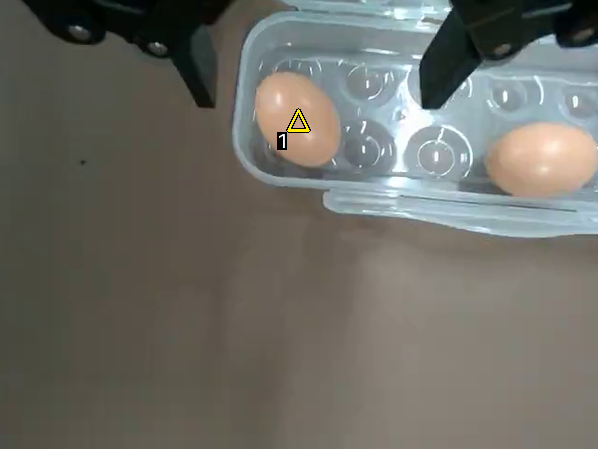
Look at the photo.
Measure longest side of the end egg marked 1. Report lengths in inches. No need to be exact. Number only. 2
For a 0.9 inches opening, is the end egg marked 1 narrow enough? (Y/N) N
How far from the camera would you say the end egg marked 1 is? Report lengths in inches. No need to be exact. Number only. 8
